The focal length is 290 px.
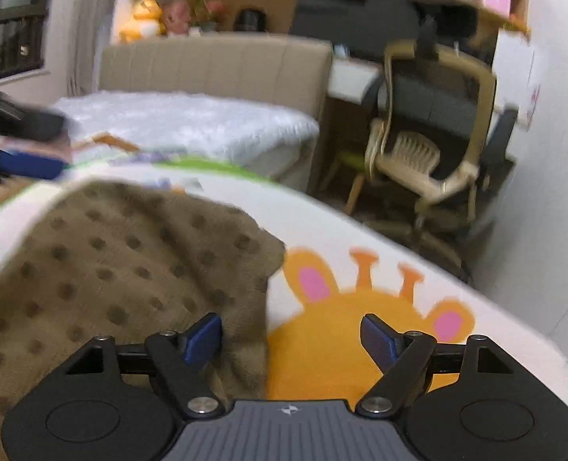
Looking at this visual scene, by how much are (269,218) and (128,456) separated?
0.281m

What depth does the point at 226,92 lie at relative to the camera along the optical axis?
4.091 feet

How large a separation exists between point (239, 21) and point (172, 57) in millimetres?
449

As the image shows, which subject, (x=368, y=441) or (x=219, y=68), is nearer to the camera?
(x=368, y=441)

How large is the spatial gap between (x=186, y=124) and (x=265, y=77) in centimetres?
56.7

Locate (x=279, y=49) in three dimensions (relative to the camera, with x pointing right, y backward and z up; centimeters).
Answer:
(-2.3, -109.1, 78.1)

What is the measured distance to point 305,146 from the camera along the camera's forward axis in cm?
89.9

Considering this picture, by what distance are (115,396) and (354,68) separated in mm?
1285

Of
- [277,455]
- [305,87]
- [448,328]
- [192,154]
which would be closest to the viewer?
[277,455]

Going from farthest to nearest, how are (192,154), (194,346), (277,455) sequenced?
1. (192,154)
2. (194,346)
3. (277,455)

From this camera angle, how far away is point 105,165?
0.442 meters

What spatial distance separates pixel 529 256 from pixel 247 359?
115.5cm

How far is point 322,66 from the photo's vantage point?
1.060m

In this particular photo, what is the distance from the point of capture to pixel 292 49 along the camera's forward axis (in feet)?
3.521

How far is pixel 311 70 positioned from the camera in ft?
3.547

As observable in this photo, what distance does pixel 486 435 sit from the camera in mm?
35

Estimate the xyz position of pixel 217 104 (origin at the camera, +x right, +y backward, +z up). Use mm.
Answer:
(-274, -1109, 518)

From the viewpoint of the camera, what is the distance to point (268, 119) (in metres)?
0.888

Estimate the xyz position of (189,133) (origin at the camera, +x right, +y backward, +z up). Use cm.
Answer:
(-23.3, -67.5, 24.1)

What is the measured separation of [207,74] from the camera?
1250mm

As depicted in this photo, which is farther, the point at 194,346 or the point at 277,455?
the point at 194,346

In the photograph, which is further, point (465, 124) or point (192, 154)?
point (465, 124)

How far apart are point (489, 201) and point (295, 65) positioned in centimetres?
91.3
